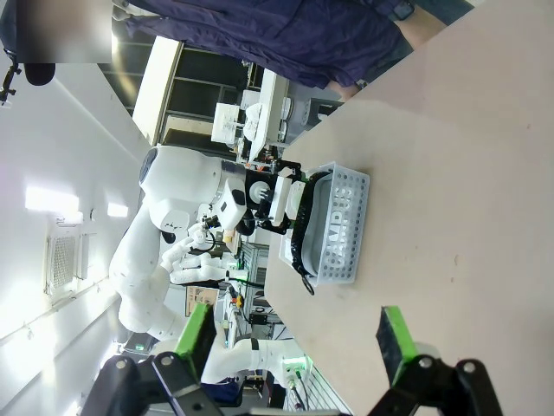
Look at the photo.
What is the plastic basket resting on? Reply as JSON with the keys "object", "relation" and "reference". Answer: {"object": "plastic basket", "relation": "on", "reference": "table"}
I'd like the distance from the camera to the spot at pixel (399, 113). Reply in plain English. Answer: Roughly 45.7 centimetres from the viewpoint.
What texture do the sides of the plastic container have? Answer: Its sides are perforated with a grid of small holes.
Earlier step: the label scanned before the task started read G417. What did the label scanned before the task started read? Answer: The label read G417.
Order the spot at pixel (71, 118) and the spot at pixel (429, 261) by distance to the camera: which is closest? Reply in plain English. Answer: I'd say the spot at pixel (429, 261).
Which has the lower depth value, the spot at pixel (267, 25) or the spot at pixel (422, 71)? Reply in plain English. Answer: The spot at pixel (422, 71) is closest.
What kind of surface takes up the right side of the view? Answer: It is a plain, light beige tabletop.
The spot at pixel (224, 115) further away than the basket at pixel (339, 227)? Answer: Yep.
